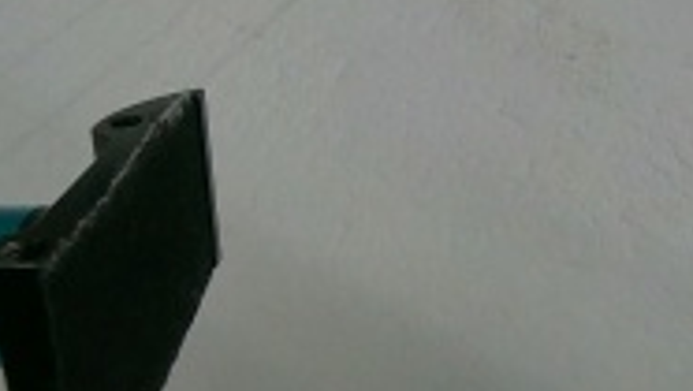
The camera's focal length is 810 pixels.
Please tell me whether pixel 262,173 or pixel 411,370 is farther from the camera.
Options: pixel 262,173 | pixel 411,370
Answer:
pixel 262,173
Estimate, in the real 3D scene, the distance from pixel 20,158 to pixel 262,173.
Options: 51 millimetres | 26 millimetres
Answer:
51 millimetres
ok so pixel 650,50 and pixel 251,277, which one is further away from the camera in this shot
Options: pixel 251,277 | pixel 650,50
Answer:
pixel 650,50
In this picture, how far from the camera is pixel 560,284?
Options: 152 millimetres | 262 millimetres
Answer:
152 millimetres
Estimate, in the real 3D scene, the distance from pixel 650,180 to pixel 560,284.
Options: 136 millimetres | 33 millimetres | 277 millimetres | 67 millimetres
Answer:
33 millimetres
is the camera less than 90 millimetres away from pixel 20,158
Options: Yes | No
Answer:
No
